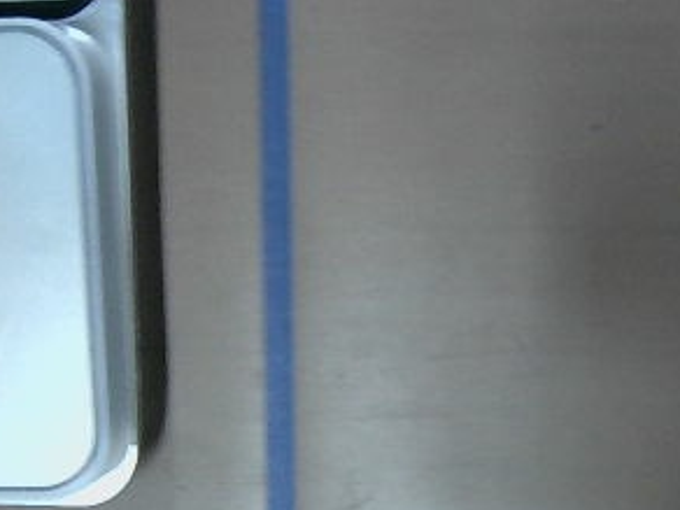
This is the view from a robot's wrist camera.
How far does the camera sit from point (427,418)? It's 35.6 centimetres away.
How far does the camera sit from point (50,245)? 34.8 centimetres, roughly.
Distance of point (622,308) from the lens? It's roughly 33.9 centimetres from the lens.
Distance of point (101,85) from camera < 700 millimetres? yep
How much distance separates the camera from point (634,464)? 34.1 centimetres from the camera.
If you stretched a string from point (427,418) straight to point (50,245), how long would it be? Estimated: 12.8 centimetres.
